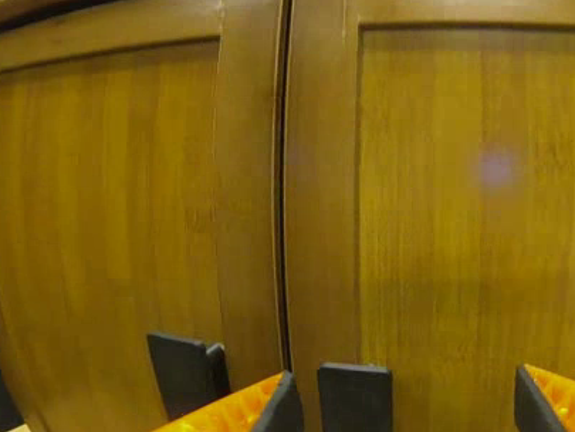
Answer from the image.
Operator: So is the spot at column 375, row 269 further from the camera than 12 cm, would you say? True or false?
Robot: True
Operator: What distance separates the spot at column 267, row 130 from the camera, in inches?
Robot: I'd estimate 8.3 in.
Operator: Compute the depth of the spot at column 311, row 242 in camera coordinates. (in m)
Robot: That's 0.206 m.
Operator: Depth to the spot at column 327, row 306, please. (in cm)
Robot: Estimated at 20.8 cm.
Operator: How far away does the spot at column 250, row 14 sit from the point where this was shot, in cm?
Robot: I'd say 20.6 cm.
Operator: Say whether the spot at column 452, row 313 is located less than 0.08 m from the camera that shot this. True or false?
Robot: False
